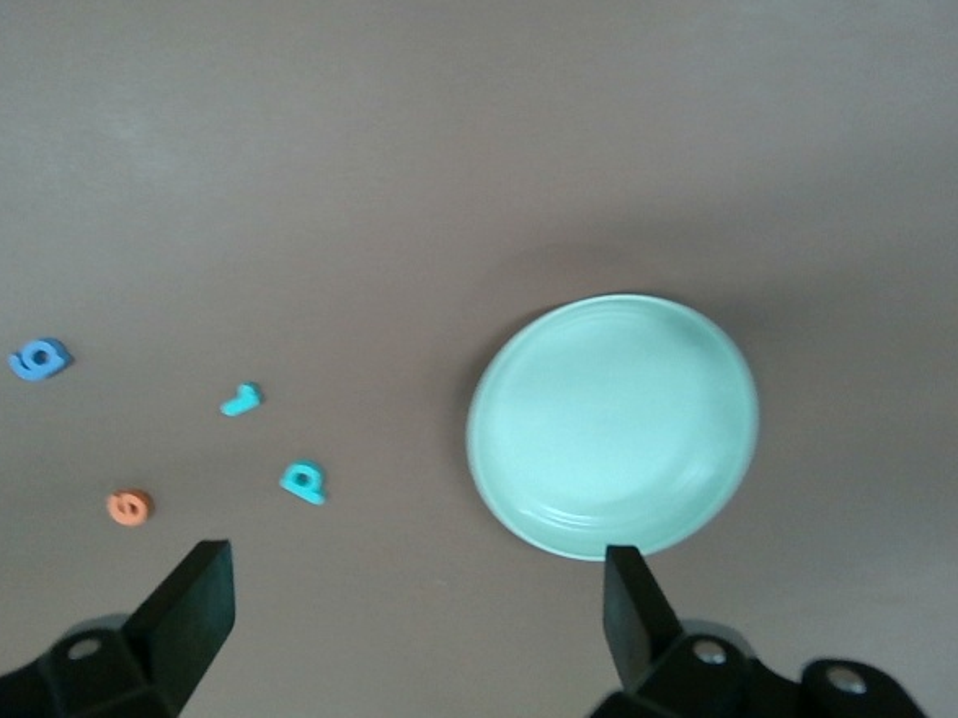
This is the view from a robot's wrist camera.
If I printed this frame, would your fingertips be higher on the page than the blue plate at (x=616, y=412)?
no

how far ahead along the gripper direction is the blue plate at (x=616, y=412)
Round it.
around 11 in

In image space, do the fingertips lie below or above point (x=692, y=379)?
below

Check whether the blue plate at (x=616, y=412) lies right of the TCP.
yes

